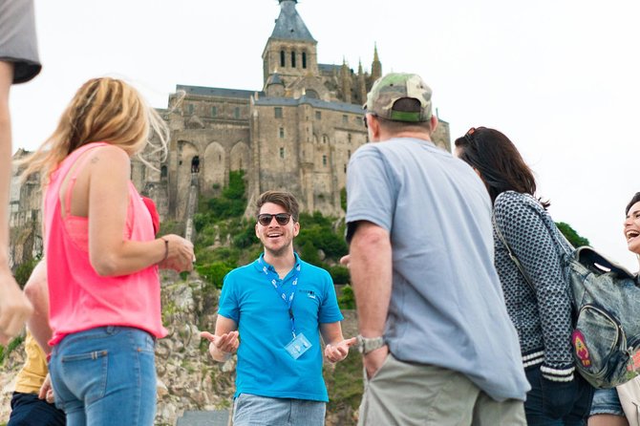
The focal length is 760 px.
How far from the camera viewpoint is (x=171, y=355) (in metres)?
37.3

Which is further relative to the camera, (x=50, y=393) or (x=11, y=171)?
(x=50, y=393)

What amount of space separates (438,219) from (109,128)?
1501mm

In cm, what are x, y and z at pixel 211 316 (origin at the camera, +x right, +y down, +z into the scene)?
(-582, 556, 4100)

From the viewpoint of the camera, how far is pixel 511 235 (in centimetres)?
418

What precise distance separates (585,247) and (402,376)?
1539 mm

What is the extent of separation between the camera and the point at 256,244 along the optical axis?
5338 cm

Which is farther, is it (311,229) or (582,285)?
(311,229)

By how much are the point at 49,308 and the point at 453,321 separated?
5.88 ft

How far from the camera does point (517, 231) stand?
4156 millimetres

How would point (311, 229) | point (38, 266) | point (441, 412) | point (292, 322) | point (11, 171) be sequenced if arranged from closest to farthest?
point (11, 171) → point (441, 412) → point (38, 266) → point (292, 322) → point (311, 229)

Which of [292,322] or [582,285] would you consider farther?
[292,322]

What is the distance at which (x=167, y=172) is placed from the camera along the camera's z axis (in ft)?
198

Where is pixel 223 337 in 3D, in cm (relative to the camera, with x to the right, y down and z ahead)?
(-66, 85, 519)

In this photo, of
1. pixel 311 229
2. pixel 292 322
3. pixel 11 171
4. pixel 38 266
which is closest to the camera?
pixel 11 171

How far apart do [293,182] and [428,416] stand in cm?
5550

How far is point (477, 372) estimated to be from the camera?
3.17 metres

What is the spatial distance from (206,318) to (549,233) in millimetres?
37764

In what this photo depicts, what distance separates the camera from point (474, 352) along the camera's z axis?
319 centimetres

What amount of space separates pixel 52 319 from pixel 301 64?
7143cm

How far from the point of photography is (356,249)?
3.29 meters

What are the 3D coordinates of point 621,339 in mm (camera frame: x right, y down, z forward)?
(1519, 638, 3852)

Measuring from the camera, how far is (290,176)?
58.8m
